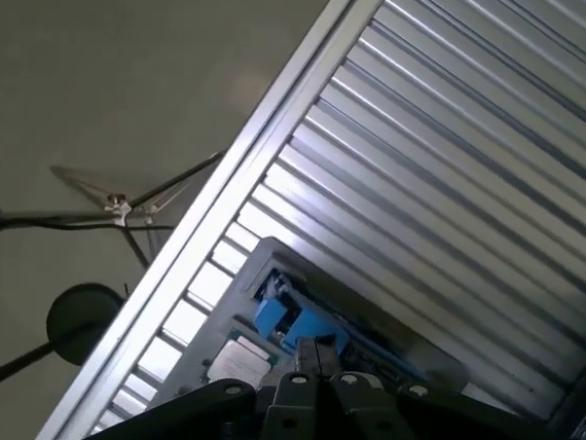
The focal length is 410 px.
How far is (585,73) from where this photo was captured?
35.9cm

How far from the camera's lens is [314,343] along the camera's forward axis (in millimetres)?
156

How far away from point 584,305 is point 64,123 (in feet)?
4.168

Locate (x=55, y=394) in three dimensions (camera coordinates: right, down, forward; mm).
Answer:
(-695, 509, 1146)

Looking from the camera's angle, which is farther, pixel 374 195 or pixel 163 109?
pixel 163 109

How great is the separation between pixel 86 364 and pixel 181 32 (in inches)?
42.24

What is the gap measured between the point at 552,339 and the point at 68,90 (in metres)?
1.287

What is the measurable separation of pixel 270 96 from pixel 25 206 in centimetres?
110.5

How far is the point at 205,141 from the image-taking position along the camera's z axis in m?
1.165

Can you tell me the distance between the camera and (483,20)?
359 millimetres

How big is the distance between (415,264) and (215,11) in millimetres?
1088

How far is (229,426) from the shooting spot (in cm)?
10.5

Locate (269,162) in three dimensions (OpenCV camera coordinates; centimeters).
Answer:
(-2.0, -4.9, 35.3)

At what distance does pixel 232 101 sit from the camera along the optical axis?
1169 millimetres

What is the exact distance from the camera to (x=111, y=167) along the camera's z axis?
3.803 ft

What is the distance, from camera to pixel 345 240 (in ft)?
1.153

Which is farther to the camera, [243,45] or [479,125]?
[243,45]

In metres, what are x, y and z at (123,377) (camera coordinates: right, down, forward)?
(-0.145, 0.136, 0.340)

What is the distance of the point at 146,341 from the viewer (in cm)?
34.2

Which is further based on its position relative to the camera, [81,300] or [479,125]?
[81,300]

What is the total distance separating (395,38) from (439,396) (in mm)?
326
